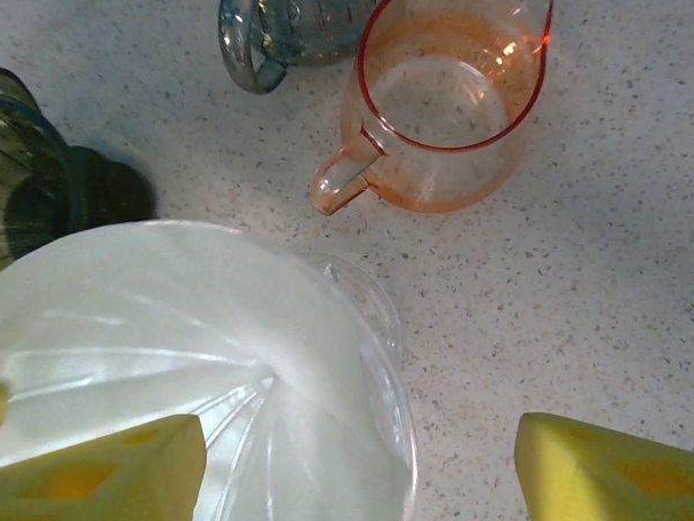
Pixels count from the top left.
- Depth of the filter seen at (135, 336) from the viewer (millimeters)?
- 118 mm
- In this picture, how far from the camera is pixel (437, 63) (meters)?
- 0.265 m
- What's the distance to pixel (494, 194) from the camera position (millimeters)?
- 260 mm
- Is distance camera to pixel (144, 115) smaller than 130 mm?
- no
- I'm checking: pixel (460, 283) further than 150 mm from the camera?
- yes
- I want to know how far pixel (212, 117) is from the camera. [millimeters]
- 277 mm
